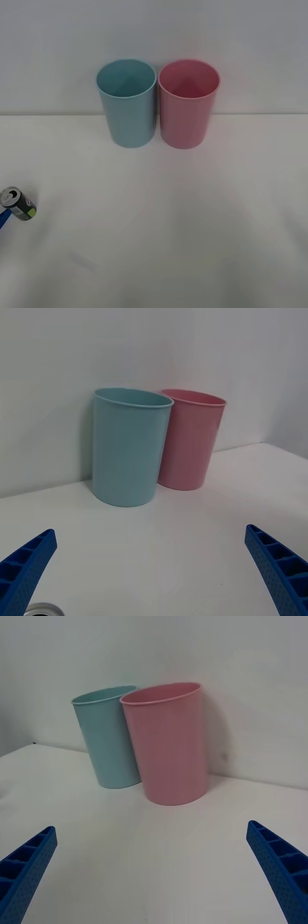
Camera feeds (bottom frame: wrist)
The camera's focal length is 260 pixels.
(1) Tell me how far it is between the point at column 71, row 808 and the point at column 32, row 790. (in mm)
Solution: About 185 millimetres, straight-line.
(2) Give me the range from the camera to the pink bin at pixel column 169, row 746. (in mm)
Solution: 482 millimetres.
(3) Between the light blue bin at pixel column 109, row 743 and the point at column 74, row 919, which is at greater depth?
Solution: The light blue bin at pixel column 109, row 743, it's more distant.
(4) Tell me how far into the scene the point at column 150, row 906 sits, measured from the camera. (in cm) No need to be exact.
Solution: 35 centimetres from the camera.
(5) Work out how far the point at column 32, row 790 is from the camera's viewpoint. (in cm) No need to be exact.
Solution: Roughly 71 centimetres.
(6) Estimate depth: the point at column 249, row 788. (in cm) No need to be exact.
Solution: Roughly 55 centimetres from the viewpoint.
